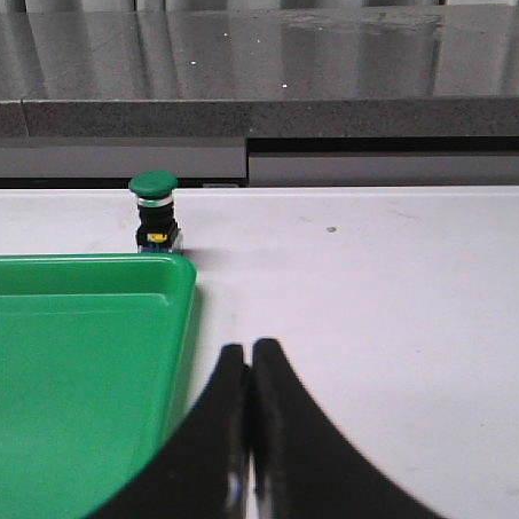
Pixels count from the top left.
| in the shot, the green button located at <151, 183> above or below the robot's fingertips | above |
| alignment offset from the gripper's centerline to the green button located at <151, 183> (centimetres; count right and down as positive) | [-7.8, 4.8] |
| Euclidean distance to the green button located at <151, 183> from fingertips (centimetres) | 33.6 |
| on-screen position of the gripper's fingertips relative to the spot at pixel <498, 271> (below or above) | below |
